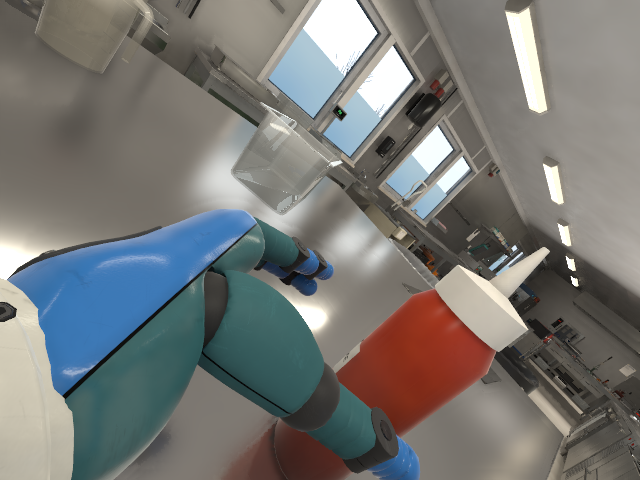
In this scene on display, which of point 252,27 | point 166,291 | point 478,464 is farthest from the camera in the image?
point 252,27

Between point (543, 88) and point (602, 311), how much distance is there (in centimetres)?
919.0

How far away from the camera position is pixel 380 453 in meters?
0.105

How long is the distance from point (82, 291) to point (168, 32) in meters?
2.514

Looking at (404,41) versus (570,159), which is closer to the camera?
(404,41)

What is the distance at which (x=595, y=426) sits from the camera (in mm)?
3746

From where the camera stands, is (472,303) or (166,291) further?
(472,303)

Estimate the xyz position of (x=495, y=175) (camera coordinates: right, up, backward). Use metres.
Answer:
(2.937, 1.079, -5.065)

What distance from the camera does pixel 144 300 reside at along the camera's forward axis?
62mm

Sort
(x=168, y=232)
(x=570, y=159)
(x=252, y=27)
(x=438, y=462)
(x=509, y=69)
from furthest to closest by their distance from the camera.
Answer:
(x=570, y=159) > (x=509, y=69) > (x=252, y=27) > (x=438, y=462) > (x=168, y=232)

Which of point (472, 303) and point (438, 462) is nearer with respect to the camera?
point (472, 303)

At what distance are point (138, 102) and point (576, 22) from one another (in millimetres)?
2491

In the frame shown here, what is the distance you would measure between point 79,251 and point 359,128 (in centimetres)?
367.8

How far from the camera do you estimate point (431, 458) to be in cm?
34.5

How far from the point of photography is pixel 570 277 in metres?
8.921

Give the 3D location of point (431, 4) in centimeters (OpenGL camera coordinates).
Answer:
(101.7, 214.9, -276.1)

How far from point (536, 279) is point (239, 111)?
1174.0cm

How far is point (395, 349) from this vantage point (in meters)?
0.183

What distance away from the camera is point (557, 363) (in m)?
9.038

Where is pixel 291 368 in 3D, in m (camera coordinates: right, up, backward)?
(-0.008, -0.037, -0.087)

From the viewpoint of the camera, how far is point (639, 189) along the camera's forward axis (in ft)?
9.020

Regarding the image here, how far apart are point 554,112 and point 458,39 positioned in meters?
1.119

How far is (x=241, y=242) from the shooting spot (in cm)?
10.9
